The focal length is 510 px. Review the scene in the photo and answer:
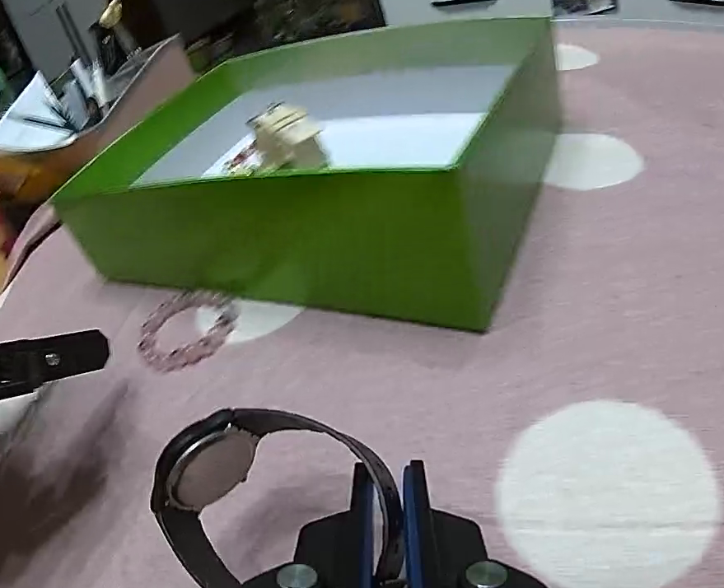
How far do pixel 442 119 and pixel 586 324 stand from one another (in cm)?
21.6

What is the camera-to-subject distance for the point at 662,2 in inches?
51.71

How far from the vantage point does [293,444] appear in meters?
0.186

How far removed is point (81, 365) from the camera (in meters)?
0.202

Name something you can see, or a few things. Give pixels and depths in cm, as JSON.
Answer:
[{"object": "black watch", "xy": [213, 472], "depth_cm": 13.0}]

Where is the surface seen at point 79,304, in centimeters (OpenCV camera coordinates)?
(-20.2, 0.3, 32.2)

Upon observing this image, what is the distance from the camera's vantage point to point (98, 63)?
1.587ft

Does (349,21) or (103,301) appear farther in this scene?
(349,21)

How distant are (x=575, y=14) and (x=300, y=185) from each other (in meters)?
1.805

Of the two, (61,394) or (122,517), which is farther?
(61,394)

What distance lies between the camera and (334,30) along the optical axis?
5.674ft

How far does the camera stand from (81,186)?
308 millimetres

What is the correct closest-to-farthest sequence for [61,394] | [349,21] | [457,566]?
1. [457,566]
2. [61,394]
3. [349,21]

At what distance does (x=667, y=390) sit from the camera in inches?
6.04

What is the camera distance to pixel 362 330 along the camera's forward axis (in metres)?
0.219

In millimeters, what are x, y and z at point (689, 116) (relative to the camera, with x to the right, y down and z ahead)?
(223, -131, 284)

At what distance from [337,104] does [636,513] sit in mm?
357

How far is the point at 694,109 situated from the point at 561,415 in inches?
11.02
